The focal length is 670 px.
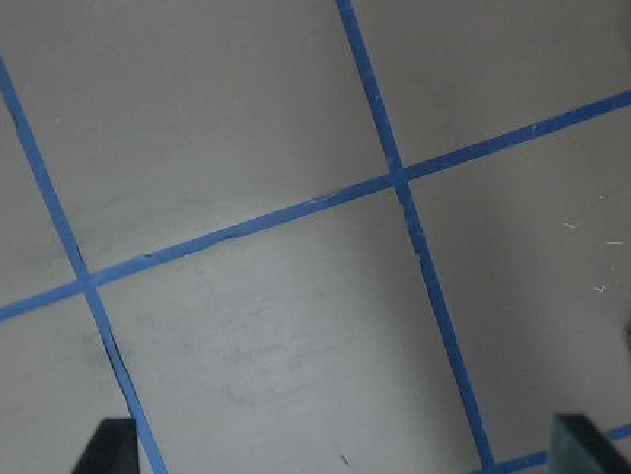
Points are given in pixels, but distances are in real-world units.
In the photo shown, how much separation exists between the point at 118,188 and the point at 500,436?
13.07 inches

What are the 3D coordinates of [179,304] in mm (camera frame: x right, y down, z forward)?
(-99, 49, 487)

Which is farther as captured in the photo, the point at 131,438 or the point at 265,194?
the point at 265,194

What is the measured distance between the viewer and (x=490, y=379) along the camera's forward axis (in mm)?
498

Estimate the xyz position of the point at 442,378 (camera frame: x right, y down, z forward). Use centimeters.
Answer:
(9.2, 10.3, 49.7)

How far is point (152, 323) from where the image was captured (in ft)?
1.604

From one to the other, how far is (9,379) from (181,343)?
13.2 cm

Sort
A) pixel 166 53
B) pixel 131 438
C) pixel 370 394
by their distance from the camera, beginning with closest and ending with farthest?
pixel 131 438 → pixel 166 53 → pixel 370 394

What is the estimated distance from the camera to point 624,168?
0.481 metres

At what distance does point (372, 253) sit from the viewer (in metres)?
0.484

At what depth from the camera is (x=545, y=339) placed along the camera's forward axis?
49.5 cm

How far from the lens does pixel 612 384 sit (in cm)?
50.1

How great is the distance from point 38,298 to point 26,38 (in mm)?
184

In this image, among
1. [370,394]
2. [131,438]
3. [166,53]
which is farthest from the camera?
[370,394]

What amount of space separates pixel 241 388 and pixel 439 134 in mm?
232

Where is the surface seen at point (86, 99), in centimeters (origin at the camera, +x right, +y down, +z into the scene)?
(-16.1, -9.7, 46.9)

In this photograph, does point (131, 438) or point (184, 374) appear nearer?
point (131, 438)

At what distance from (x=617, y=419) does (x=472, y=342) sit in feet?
0.402

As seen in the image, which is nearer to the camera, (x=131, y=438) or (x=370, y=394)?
(x=131, y=438)

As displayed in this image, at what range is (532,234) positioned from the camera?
48.5 centimetres

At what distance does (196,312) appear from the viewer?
0.488 meters

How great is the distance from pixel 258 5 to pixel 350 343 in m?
0.248

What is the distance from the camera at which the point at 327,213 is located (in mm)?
480
